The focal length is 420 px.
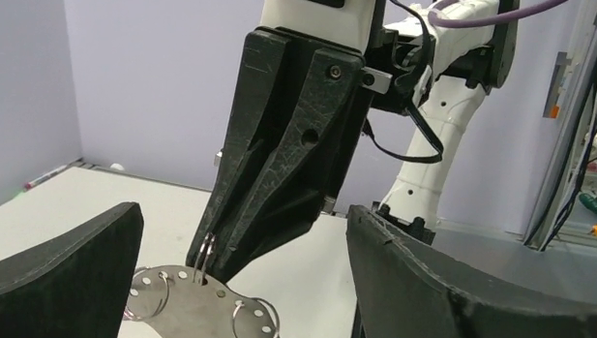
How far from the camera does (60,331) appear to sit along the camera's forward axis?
8.7cm

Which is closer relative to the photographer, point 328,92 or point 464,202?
point 328,92

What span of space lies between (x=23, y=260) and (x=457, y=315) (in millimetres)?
88

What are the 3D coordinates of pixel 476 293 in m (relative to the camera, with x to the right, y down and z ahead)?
(0.031, 0.022, 0.076)

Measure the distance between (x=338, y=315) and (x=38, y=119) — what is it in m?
0.770

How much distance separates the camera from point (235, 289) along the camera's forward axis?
24.82 inches

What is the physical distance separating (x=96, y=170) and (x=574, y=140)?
0.965 m

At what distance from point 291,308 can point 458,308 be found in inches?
22.29

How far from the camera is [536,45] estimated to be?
0.739m

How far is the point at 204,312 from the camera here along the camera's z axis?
176mm

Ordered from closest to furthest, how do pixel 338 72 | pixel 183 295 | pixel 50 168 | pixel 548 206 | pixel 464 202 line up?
pixel 183 295
pixel 338 72
pixel 548 206
pixel 464 202
pixel 50 168

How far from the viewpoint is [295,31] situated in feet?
0.703

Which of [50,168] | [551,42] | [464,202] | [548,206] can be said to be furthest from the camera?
[50,168]

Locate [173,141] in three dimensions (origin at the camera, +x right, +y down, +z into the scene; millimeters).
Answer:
(-295, -64, 964)

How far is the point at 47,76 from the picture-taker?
886 millimetres

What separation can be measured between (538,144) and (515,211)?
0.450 ft

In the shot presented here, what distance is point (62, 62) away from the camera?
92.2 cm

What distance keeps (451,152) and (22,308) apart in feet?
1.783

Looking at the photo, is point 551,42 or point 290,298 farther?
point 551,42

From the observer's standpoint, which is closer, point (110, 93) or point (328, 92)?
point (328, 92)

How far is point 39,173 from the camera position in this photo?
91.6 cm

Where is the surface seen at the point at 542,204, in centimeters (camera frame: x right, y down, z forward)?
(43.2, 6.3, 78.8)

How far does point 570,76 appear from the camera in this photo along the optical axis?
731 mm
